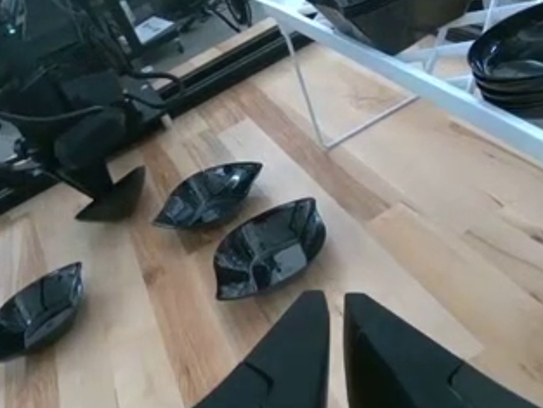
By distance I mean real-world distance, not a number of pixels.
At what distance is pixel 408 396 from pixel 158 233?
0.483 meters

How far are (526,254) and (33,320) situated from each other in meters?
0.383

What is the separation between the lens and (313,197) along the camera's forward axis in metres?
0.446

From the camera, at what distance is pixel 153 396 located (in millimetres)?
373

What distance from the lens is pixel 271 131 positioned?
1.962 feet

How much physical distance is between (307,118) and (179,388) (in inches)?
12.57

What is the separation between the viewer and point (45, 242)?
1.991 feet

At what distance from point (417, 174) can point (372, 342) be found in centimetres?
38.5

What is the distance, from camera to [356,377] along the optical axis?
0.091 m

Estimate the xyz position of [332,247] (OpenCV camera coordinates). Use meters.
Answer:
(0.045, 0.032, 0.417)

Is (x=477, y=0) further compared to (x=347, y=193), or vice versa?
(x=347, y=193)

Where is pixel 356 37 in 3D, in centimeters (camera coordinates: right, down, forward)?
(4.8, -9.3, 31.5)

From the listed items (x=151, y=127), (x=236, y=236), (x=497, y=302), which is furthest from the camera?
(x=151, y=127)

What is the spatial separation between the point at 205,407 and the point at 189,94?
702mm

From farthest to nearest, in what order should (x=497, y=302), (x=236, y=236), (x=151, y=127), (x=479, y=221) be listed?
(x=151, y=127) → (x=236, y=236) → (x=479, y=221) → (x=497, y=302)

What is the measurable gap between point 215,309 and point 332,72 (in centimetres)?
34.3

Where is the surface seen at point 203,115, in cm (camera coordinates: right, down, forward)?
(-8.2, -10.8, 69.2)

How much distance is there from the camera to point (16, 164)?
0.727 meters

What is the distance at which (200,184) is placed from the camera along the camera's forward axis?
1.735 ft

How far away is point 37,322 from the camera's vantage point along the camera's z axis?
0.464 meters

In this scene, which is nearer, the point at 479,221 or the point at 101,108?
the point at 479,221

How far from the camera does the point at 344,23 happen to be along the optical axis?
304 mm

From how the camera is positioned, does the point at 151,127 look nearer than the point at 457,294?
No
